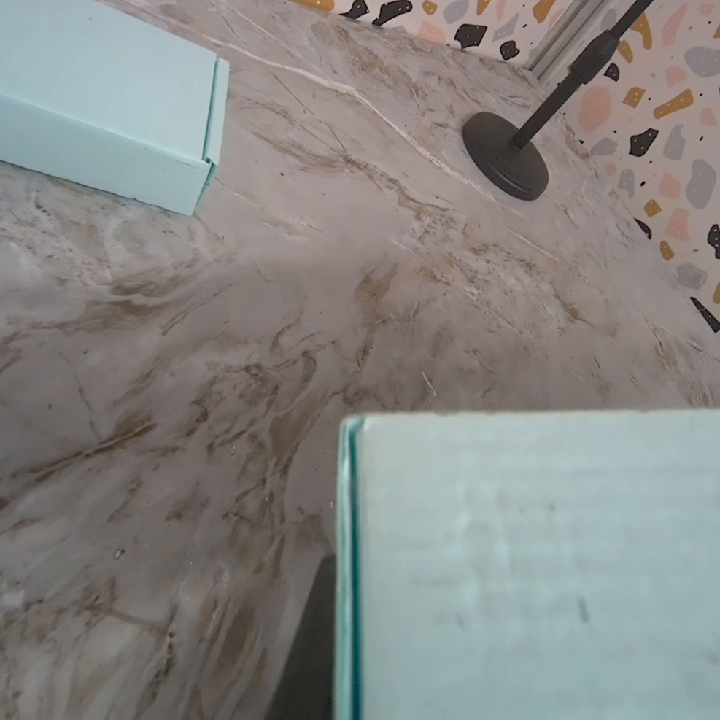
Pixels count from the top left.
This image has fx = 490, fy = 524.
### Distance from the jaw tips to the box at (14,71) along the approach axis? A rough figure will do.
Along the gripper's pointing direction, the box at (14,71) lies ahead of the fingertips by 8 inches.

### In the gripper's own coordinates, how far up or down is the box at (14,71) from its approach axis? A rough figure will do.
Seen from the wrist camera, the box at (14,71) sits off the gripper axis vertically, at 3 inches up.

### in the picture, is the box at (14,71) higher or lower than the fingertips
The box at (14,71) is higher in the picture.

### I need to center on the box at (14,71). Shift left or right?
With the gripper as reference, the box at (14,71) sits to the left.

